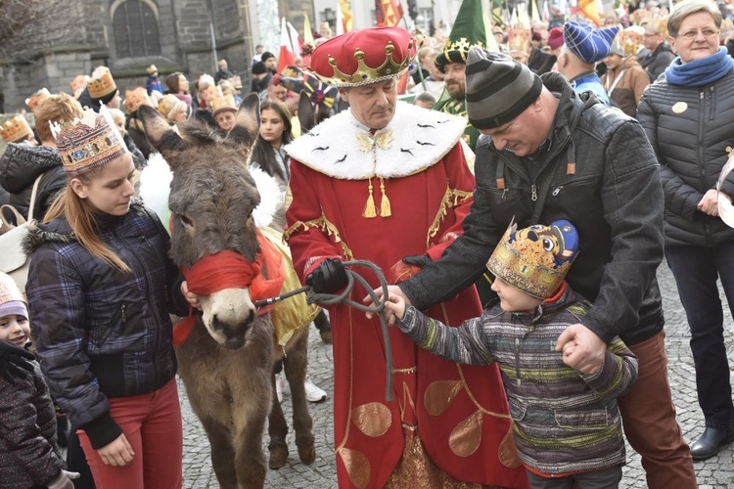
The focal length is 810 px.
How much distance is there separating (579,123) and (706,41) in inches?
77.2

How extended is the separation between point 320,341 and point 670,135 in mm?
4408

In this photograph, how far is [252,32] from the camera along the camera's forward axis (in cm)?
3394

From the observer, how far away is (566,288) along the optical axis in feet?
10.6

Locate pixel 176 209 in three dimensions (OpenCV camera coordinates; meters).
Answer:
(-0.83, -0.15, 3.57)

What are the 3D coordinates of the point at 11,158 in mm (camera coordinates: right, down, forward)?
(-2454, -591, 5621)

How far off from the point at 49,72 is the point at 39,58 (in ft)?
3.15

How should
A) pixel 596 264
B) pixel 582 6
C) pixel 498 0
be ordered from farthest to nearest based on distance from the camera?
1. pixel 498 0
2. pixel 582 6
3. pixel 596 264

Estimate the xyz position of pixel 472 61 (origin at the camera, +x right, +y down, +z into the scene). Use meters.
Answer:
(0.40, -0.70, 3.13)

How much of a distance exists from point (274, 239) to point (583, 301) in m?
2.45

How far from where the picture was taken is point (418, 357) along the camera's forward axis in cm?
373

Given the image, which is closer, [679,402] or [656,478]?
[656,478]

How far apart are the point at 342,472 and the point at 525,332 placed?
114cm

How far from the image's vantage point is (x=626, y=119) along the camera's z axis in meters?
3.10

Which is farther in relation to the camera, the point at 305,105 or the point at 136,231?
the point at 305,105

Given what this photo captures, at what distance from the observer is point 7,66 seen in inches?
1341

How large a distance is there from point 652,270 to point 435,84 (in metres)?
9.03

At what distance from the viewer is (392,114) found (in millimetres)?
3799

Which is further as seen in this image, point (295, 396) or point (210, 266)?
point (295, 396)

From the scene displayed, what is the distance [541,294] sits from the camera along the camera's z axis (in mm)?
3121

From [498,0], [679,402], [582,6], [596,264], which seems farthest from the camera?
[498,0]

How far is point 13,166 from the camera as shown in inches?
221

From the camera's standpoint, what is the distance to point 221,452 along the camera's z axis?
4.44 metres
